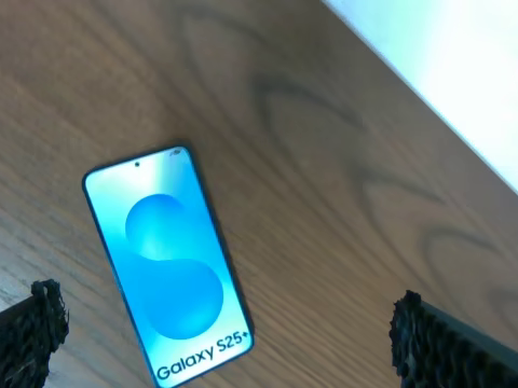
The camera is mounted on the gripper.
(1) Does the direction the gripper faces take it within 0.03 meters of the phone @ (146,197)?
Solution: no
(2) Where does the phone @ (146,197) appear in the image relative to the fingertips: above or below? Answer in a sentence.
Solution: The phone @ (146,197) appears above the fingertips in the image.
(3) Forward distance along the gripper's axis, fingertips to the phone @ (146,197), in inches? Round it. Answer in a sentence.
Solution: Along the gripper's pointing direction, the phone @ (146,197) lies ahead of the fingertips by 5 inches.
